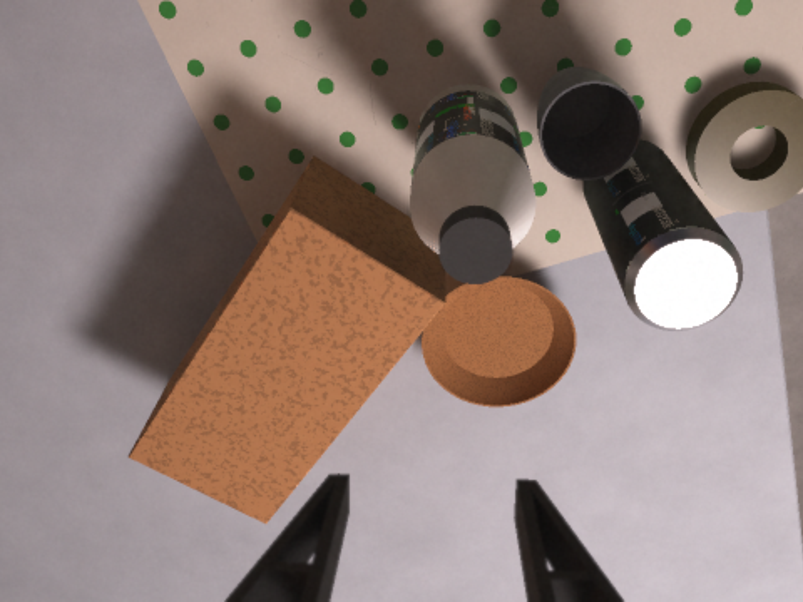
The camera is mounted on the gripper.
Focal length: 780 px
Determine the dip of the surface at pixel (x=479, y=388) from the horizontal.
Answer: About 54°
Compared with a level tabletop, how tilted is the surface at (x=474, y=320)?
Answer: About 0°
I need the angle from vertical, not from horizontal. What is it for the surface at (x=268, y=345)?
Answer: About 90°
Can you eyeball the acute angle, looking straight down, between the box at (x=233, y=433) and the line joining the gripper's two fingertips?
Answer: About 57°
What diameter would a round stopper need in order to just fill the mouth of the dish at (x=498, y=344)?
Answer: About 3.8 inches
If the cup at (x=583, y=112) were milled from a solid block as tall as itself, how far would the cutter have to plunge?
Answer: About 2.1 inches
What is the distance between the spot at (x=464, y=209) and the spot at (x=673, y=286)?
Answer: About 4.1 inches
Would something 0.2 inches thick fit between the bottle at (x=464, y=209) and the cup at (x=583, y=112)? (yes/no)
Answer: Yes
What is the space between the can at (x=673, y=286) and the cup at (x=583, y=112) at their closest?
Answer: About 0.3 inches
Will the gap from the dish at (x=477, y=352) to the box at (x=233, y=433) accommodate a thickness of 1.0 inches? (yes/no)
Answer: No
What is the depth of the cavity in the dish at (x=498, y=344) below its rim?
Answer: About 0.6 inches
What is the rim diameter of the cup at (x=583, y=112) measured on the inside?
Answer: About 1.9 inches
